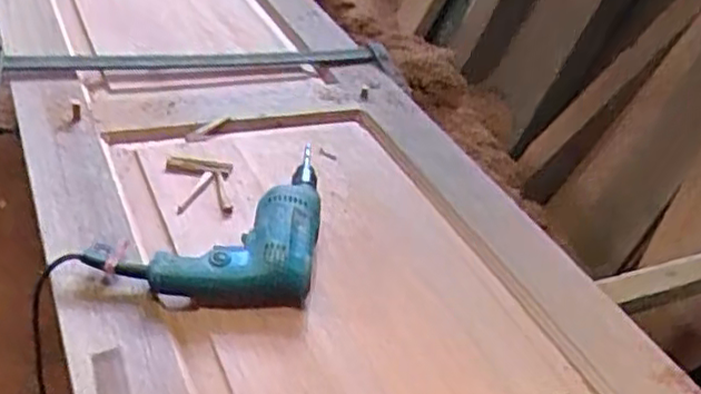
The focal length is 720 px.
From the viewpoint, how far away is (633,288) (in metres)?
0.958

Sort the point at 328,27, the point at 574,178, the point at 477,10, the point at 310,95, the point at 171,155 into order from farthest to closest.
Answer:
the point at 477,10 > the point at 574,178 > the point at 328,27 > the point at 310,95 > the point at 171,155

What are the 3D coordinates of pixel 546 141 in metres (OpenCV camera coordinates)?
(0.402, -0.113, 1.477)

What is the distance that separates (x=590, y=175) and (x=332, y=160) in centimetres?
69.9

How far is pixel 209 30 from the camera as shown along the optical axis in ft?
4.315

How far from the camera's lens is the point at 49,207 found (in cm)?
84.1

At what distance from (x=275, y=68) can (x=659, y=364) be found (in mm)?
703

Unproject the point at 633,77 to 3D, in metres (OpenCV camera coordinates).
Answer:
(0.540, -0.228, 1.376)

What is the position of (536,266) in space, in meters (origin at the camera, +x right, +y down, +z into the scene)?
(0.247, 0.092, 0.954)

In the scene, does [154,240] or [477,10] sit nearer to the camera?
[154,240]

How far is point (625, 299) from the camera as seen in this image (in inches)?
37.80

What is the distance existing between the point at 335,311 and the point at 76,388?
27.4 centimetres

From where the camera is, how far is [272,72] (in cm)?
115.3

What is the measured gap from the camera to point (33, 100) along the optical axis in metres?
1.027

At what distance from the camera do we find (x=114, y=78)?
1108 millimetres

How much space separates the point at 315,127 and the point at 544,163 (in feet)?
2.036

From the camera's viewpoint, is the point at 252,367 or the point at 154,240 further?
the point at 154,240

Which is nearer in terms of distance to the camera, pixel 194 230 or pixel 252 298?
pixel 252 298

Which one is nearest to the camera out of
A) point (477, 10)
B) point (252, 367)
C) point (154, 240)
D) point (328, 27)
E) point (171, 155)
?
point (252, 367)

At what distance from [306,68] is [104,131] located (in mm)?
345

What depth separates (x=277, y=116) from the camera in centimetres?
110.8

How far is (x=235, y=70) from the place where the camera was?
1.150 m

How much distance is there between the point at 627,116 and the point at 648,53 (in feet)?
0.415
